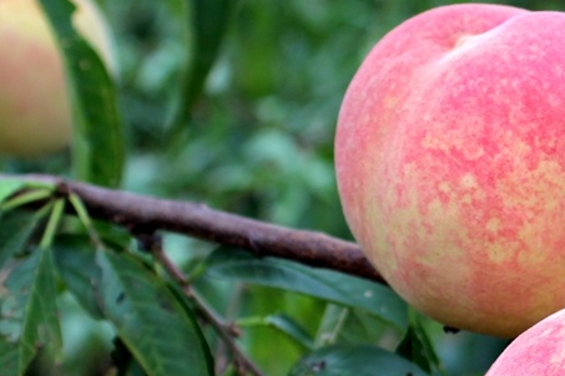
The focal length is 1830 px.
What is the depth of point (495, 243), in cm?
38.5
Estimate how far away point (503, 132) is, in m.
0.382
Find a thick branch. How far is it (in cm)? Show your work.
Location: (217, 227)
Edges: (25, 179), (379, 274)
Size in the image = √((379 − 25)² + (274 − 179)²) = 367 px
True size ≈ 9.2 cm
Depth = focal length × true size / size in the image = 1830 × 9.2 / 367 = 45.9 cm
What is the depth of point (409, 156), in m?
0.387
